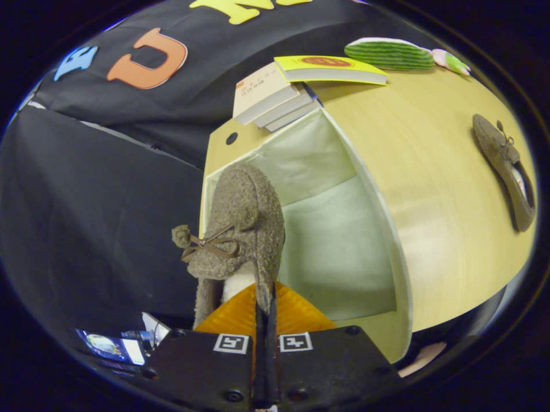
**Say the depth of pixel x=120, y=278.
[A] 54.8 cm
[B] 87.1 cm**
[A] 54.8 cm

**camera to pixel x=142, y=122 distance pls
[A] 42.6 cm
[B] 92.9 cm
[C] 62.9 cm
[D] 137.2 cm**
[C] 62.9 cm

**Pixel x=134, y=265 or pixel x=302, y=162: which one is nearer the camera?
[A] pixel x=134, y=265
[B] pixel x=302, y=162**
[B] pixel x=302, y=162

**Looking at this photo, would you say pixel x=148, y=323 is nearer to the camera than pixel x=269, y=165?
[A] Yes
[B] No**
[B] No

**Can you measure pixel x=166, y=312 to pixel x=142, y=122?
[A] 48.1 cm
[B] 105.7 cm**
[B] 105.7 cm

**What's the range from the camera to pixel x=166, y=312?
[A] 66.4 cm
[B] 145.9 cm**
[A] 66.4 cm

